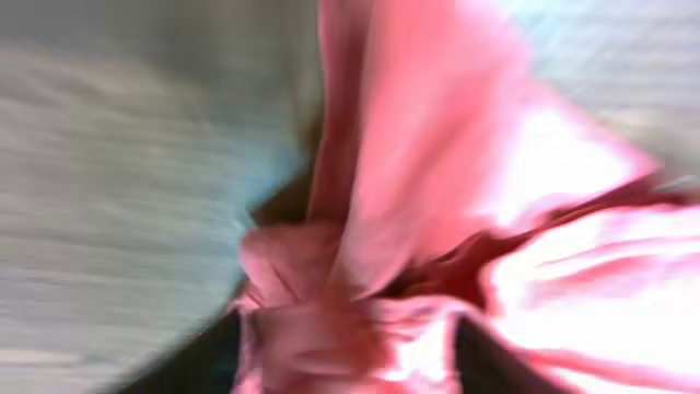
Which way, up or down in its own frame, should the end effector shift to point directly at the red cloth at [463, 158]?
up
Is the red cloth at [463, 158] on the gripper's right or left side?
right
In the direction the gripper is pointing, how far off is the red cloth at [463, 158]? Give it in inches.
1.4in
